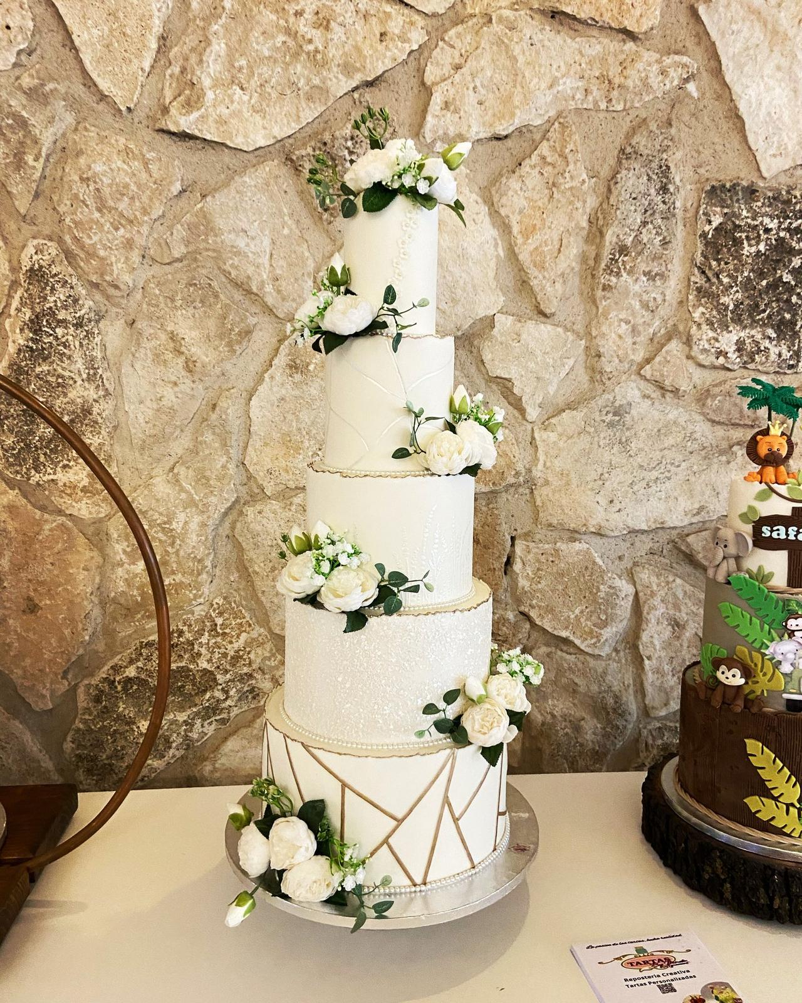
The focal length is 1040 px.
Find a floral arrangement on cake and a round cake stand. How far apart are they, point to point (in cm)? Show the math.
Floral arrangement on cake: at (298, 857), depth ≈ 113.5 cm
Round cake stand: at (436, 896), depth ≈ 116.6 cm
Gap across the image ≈ 16.2 cm
Depth gap = 116.6 − 113.5 = 3.1 cm
Total distance = √(gap across the image² + depth gap²) = √(16.2² + 3.1²) = 16.5 cm
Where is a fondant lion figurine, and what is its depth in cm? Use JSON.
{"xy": [770, 454], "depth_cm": 128.5}
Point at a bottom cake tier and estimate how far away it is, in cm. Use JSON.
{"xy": [396, 800], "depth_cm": 115.9}
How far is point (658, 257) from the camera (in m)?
1.50
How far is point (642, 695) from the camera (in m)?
1.59
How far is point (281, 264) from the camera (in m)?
1.45
